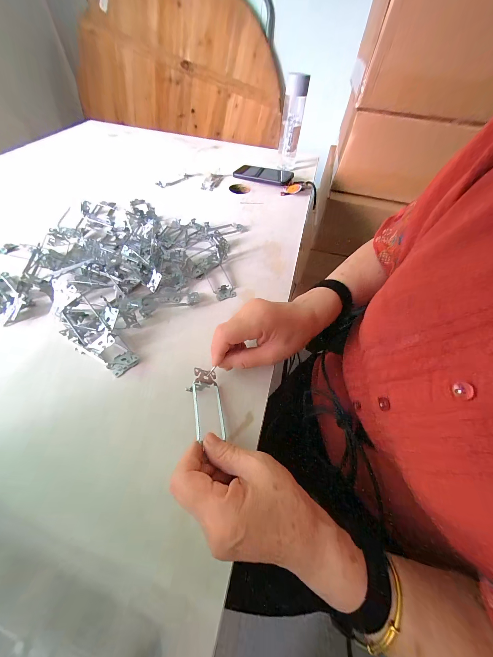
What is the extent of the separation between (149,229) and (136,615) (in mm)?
493

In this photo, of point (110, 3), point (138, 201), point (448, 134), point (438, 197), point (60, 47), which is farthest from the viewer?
point (60, 47)

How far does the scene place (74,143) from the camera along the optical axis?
724 millimetres

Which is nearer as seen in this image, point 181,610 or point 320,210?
point 181,610

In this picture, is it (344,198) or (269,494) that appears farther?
(344,198)

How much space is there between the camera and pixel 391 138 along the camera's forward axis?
0.73 m

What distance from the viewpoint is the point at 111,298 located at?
368mm

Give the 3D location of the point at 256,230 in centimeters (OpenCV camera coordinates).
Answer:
(2.3, -22.4, 51.2)

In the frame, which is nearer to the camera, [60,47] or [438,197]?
[438,197]

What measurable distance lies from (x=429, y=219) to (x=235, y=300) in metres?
0.26

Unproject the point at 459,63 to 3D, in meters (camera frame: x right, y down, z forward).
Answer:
(0.585, -0.730, 0.617)

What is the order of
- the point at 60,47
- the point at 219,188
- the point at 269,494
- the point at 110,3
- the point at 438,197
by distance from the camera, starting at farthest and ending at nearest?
the point at 60,47, the point at 110,3, the point at 219,188, the point at 438,197, the point at 269,494

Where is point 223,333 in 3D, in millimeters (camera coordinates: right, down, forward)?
(-25, 5, 241)

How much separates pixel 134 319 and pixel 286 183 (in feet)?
1.78

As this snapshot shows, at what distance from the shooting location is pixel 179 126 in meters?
1.23

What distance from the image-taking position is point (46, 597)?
16.6 centimetres

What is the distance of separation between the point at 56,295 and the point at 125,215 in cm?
22.3

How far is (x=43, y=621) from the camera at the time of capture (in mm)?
155

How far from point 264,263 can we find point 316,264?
24.39 inches

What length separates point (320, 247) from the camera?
37.00 inches

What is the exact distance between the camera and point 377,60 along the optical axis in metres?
0.52

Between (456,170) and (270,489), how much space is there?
32.6 cm

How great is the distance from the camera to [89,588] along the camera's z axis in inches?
6.99
